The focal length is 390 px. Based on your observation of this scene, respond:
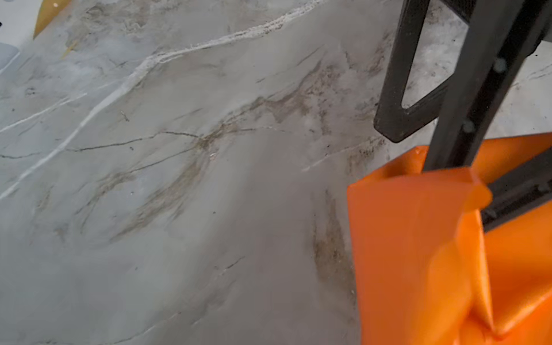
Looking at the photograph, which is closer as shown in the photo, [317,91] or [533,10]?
[533,10]

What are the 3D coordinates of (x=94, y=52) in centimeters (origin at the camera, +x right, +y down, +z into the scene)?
(-15.0, -9.9, 38.4)

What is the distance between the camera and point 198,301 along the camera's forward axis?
0.255 m

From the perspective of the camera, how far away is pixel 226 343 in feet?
0.784

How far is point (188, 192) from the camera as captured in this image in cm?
29.1

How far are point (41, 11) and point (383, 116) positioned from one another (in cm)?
40.8

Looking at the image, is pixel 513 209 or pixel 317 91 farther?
pixel 317 91

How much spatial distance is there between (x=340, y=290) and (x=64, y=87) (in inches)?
11.15

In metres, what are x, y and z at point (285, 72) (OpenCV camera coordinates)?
(0.010, -0.074, 0.312)

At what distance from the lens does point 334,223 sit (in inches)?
9.73

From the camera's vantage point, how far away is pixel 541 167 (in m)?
0.089

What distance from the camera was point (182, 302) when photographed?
258 millimetres

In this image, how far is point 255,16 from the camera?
0.349 metres

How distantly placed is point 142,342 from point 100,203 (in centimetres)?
9.9

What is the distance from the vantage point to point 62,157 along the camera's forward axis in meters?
0.338

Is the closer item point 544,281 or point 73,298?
point 544,281

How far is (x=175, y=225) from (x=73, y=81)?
16.9cm
